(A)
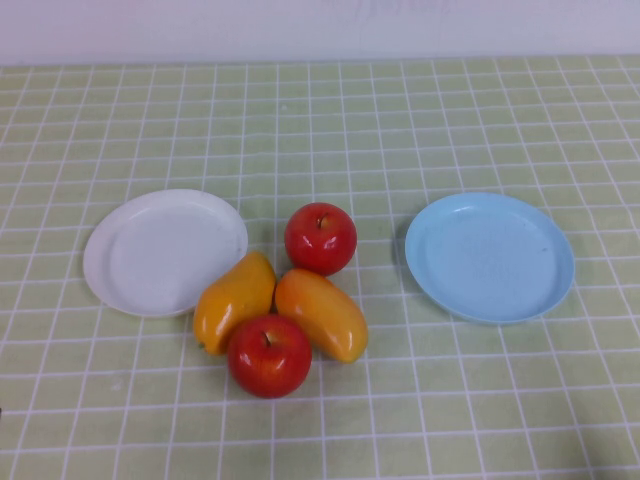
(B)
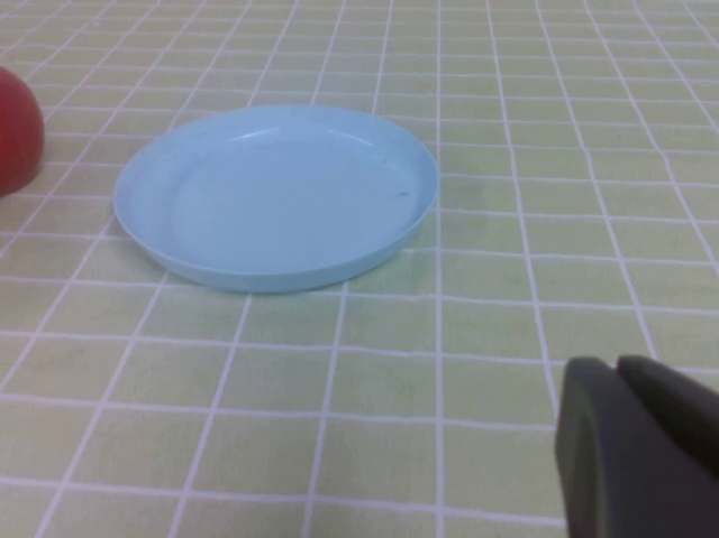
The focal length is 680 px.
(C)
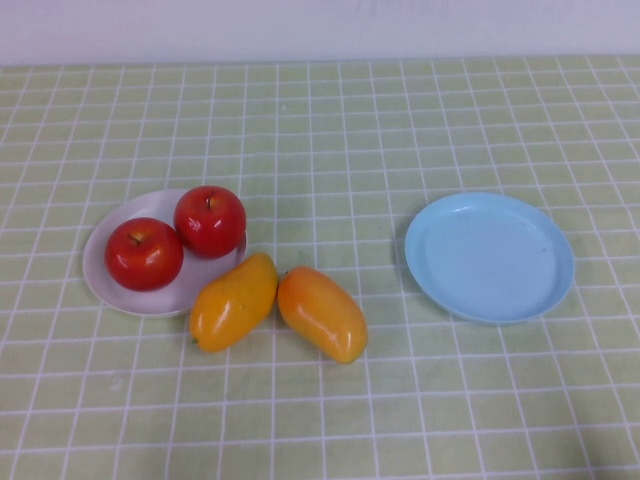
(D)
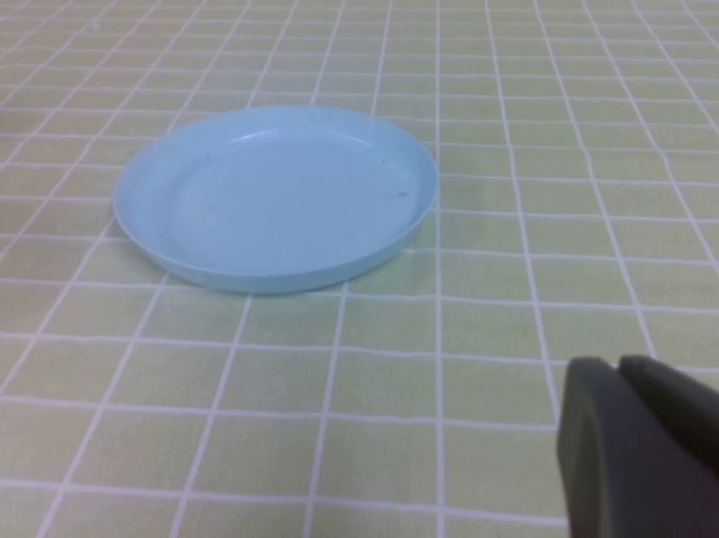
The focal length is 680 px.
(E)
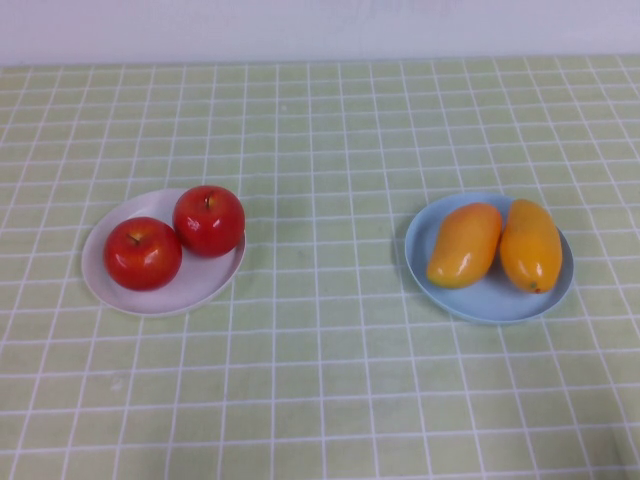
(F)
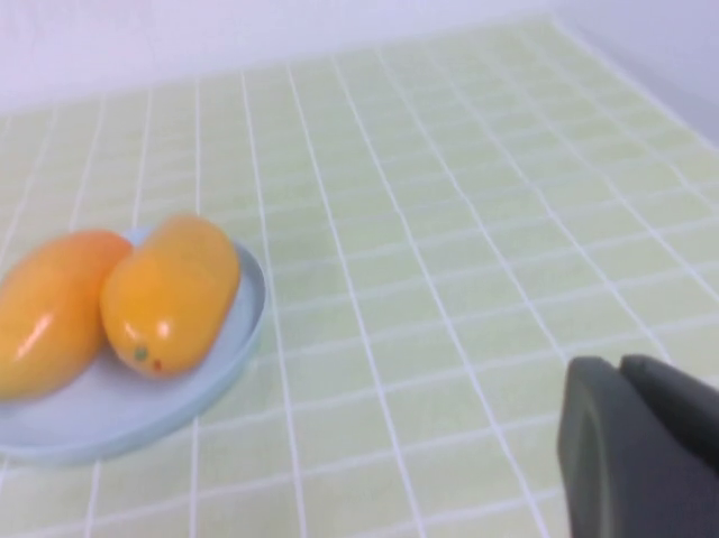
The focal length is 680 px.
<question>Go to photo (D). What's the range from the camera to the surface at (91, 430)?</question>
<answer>About 29.4 cm</answer>
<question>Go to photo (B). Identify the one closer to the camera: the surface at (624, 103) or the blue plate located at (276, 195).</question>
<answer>The blue plate located at (276, 195)</answer>
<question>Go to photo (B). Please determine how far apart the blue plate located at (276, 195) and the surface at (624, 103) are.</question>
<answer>About 28.9 cm</answer>
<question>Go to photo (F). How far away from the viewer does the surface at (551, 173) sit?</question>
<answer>About 52.0 cm</answer>
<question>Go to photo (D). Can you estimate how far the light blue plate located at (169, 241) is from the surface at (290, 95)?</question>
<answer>About 21.3 cm</answer>
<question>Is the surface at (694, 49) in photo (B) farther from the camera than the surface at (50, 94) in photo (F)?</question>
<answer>Nope</answer>
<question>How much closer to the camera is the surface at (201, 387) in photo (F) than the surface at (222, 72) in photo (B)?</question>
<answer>23.1 cm</answer>
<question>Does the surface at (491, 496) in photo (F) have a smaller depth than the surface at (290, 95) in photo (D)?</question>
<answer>Yep</answer>
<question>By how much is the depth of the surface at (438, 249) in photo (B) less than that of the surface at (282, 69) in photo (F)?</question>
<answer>36.7 cm</answer>
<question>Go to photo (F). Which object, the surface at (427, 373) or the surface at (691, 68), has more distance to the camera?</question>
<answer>The surface at (691, 68)</answer>
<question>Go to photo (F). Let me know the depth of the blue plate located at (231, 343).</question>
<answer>About 40.5 cm</answer>
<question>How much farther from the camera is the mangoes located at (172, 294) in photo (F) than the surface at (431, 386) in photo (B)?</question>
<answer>5.4 cm</answer>
